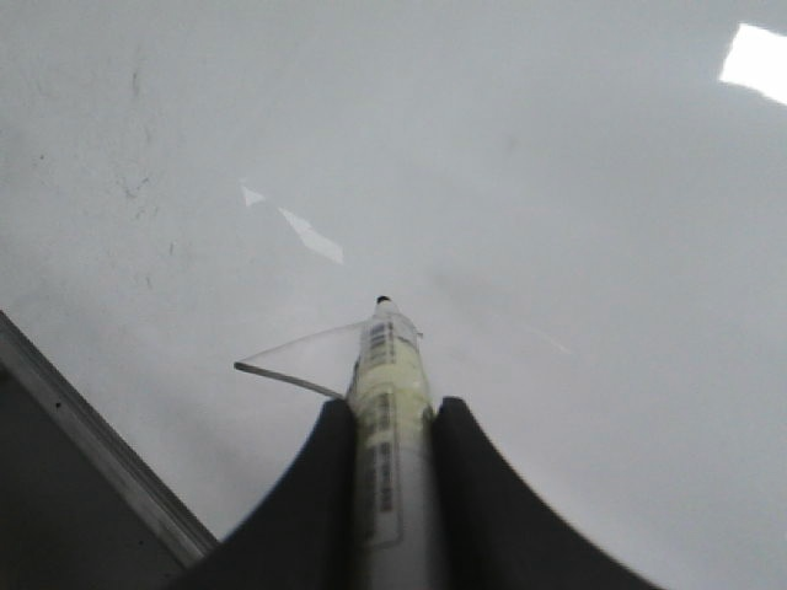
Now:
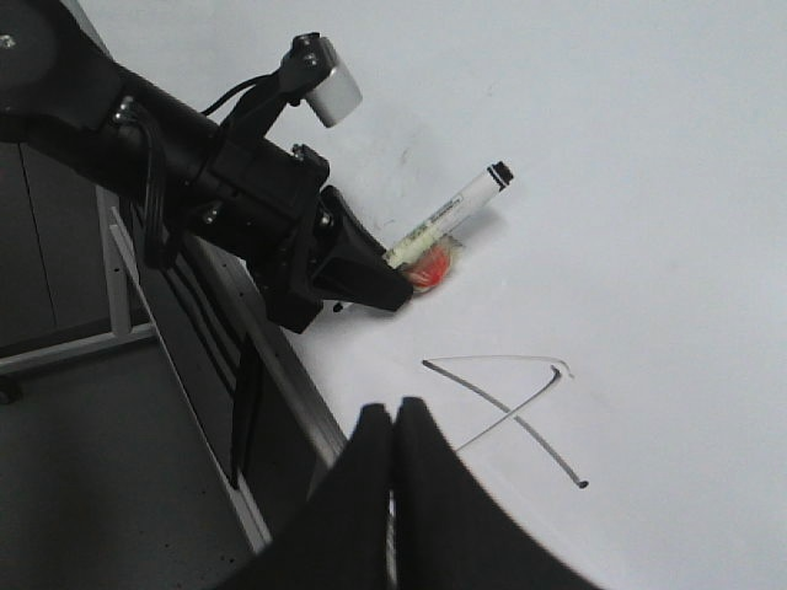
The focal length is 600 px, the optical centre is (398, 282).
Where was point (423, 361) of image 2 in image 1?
[239, 362]
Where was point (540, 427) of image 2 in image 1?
hidden
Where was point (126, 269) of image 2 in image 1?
out of view
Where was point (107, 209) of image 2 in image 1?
out of view
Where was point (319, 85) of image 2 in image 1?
moved
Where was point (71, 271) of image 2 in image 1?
out of view
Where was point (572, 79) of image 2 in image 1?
out of view
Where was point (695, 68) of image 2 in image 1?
out of view
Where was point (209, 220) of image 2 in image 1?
moved
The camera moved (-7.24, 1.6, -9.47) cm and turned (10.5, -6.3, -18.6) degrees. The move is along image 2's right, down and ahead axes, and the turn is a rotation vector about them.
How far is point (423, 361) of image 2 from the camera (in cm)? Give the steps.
Match in image 1: (239, 362)
Lens distortion: small
Corrected for the turn = (239, 362) rotated by (-10.5, 6.3, 18.6) degrees = (268, 427)
Parallax in x = 268 - 423 = -155 px
Pixels from centre = 268 - 398 = -130 px
Depth = (focal length * move right - pixels from centre * move ahead) / parallax = (600 * (-7.24) - (-130) * (-9.47)) / (-155) = (-4344 - 1231.1) / (-155) = -5575.1 / (-155) = 36.0 cm
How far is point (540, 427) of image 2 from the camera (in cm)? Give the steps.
Match in image 1: hidden, so can't triangulate
Estimated depth ≈ 31.7 cm
